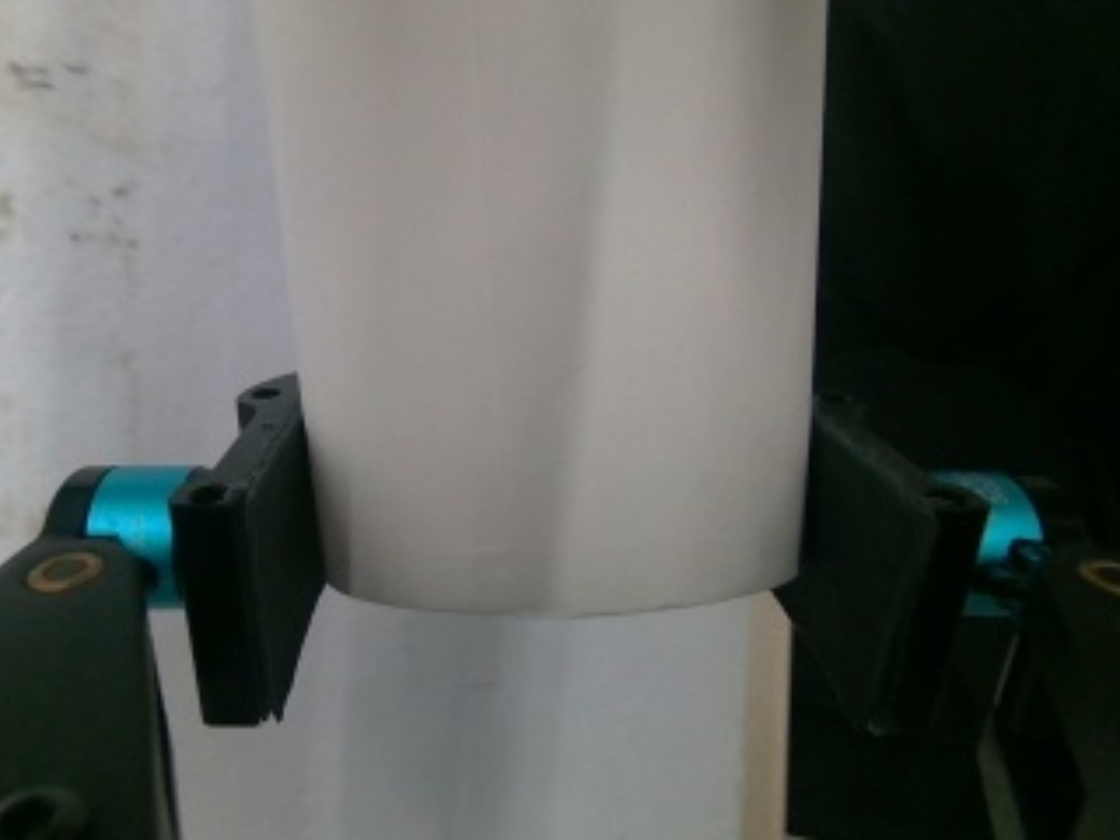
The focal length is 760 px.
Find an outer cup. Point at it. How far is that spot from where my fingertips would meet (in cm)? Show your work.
Where the fingertips would meet: at (537, 470), depth ≈ 11.4 cm
Outer cup: at (547, 152), depth ≈ 5.9 cm
Forward = object depth - fingertip depth = 5.9 - 11.4 = -5.5 cm
Right of the fingertips ≈ -0.4 cm
Down from the fingertips ≈ -2.8 cm
Straight-line distance = sqrt(forward^2 + right^2 + down^2) = sqrt((-5.5)^2 + (-0.4)^2 + (-2.8)^2) = 6.2 cm
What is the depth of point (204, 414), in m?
0.166
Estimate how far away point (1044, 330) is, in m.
0.317
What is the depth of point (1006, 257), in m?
0.312
